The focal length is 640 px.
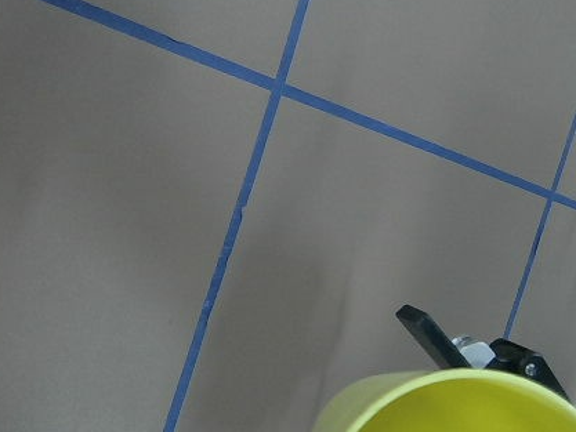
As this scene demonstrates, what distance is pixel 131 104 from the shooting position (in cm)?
45.2

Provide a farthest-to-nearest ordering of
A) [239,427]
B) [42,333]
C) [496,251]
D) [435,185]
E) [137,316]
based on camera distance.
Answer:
[496,251] → [435,185] → [239,427] → [137,316] → [42,333]

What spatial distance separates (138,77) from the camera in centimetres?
45.1

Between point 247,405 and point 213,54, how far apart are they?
303mm

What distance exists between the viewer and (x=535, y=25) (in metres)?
0.67

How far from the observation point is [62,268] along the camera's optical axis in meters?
0.45

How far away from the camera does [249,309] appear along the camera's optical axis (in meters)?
0.55

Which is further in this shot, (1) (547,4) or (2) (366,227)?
(1) (547,4)

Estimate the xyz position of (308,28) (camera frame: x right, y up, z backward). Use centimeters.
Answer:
(1.7, 15.3, -51.8)

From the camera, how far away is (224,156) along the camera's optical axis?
1.651 ft

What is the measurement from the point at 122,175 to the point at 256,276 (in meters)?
0.15

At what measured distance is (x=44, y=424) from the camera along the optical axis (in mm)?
473

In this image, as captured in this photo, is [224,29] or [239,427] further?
[239,427]

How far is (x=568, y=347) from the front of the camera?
2.724 feet

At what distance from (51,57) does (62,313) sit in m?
0.18

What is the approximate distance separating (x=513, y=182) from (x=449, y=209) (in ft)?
0.32

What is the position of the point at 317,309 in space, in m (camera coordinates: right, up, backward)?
(0.026, -0.085, -0.591)

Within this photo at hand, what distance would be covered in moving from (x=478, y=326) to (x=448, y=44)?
31.3cm

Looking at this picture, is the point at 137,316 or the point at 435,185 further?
the point at 435,185

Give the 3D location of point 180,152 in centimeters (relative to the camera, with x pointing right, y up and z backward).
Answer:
(-8.2, 4.8, -48.2)

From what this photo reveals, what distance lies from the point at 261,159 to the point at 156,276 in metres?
0.12

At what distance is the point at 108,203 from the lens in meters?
0.46

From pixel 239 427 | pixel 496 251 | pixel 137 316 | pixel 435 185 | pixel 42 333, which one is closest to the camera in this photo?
pixel 42 333
